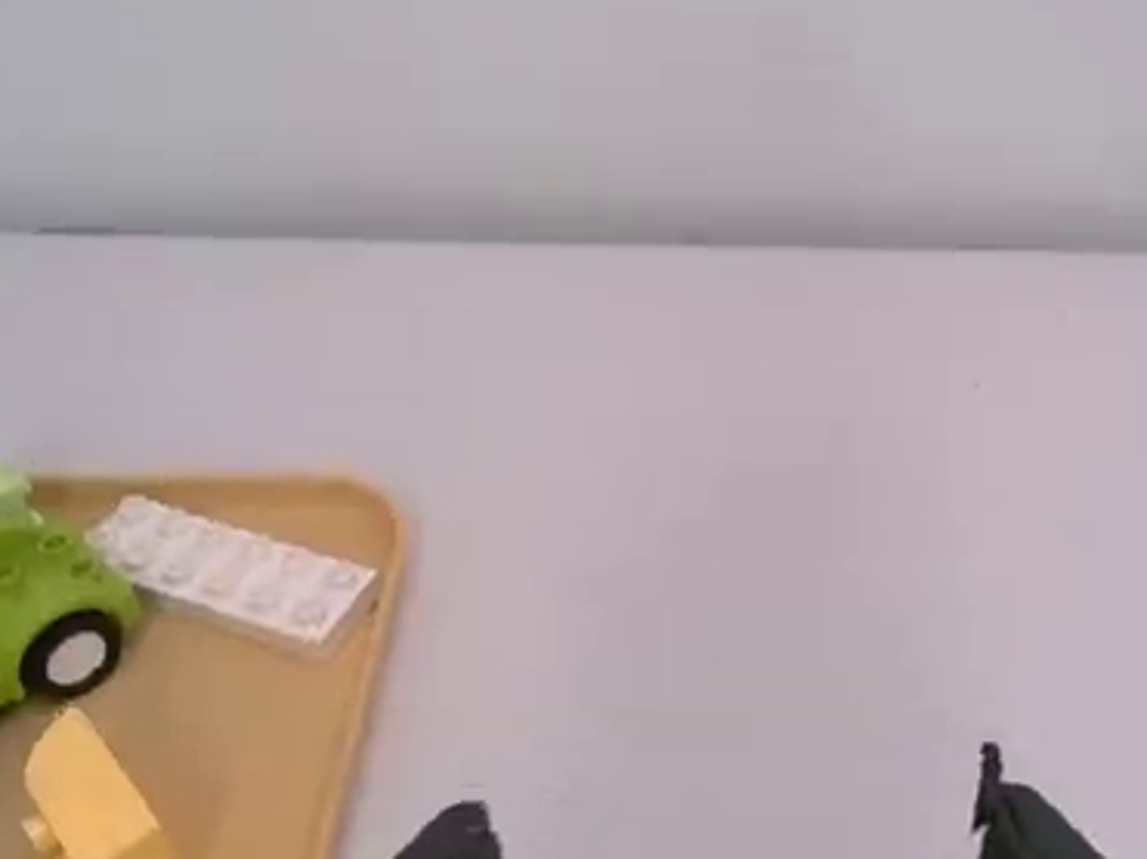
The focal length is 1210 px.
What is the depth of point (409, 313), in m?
0.509
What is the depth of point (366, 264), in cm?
53.7
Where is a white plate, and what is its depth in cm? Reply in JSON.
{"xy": [239, 570], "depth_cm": 37.7}
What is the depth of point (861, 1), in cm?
51.1
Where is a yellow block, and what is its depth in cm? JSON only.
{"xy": [106, 829], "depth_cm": 28.3}
